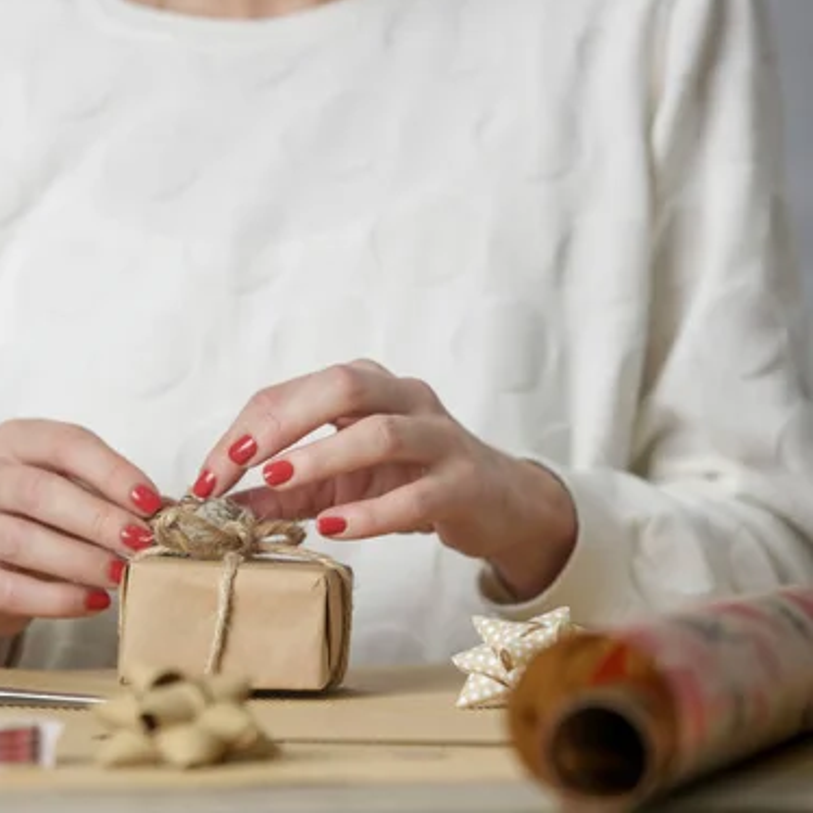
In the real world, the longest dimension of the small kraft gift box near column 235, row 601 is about 0.4 ft.
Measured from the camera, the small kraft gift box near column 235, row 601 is 4.9 ft away.
